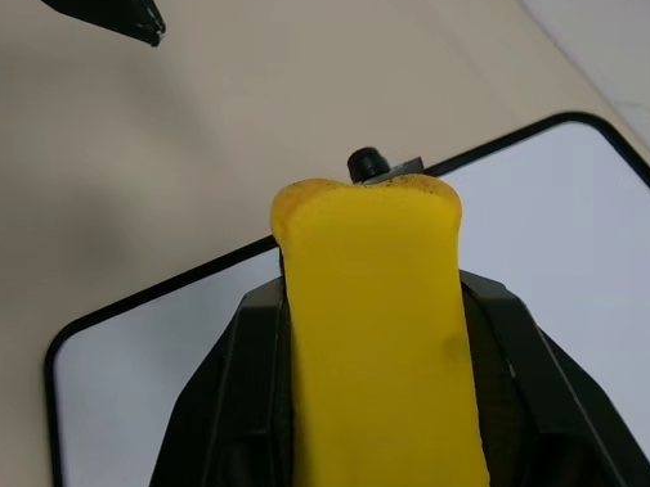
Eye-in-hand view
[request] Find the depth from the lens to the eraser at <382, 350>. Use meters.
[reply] I'd estimate 0.080 m.
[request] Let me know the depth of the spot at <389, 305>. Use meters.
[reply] About 0.082 m.
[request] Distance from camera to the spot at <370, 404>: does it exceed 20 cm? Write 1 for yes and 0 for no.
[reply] 0
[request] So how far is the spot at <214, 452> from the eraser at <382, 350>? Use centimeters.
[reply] Estimated: 3.1 cm.
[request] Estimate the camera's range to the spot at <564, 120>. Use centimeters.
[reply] 17.7 cm.
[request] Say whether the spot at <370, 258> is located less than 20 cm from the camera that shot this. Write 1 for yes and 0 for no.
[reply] 1
